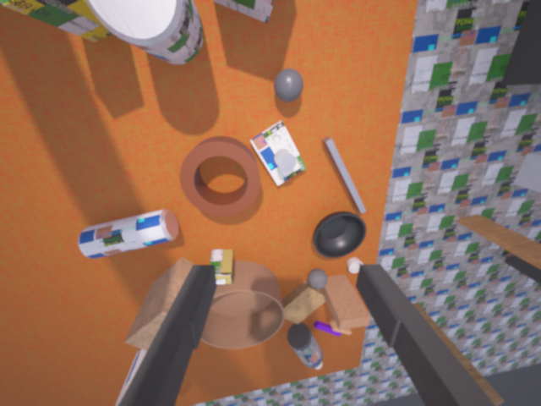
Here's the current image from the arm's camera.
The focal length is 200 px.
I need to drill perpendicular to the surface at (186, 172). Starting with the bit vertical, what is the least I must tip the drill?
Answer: 0 degrees
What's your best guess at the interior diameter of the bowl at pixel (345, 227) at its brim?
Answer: 9.4 cm
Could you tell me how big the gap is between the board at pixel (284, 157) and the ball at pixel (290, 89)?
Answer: 2.6 cm
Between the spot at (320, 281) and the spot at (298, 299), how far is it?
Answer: 8.0 cm
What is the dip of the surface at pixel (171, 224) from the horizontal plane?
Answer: 90 degrees
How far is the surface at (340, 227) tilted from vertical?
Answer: 90 degrees
